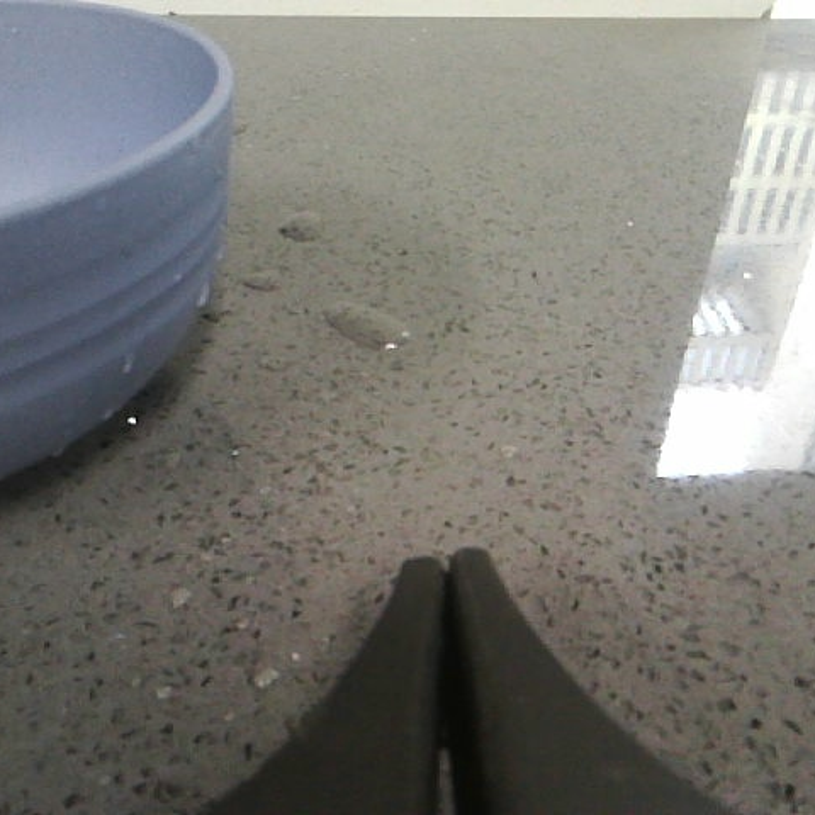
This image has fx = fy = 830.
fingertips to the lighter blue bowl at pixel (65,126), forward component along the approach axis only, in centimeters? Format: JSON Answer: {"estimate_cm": 11.9}
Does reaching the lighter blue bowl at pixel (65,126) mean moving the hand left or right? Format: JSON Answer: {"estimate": "left"}
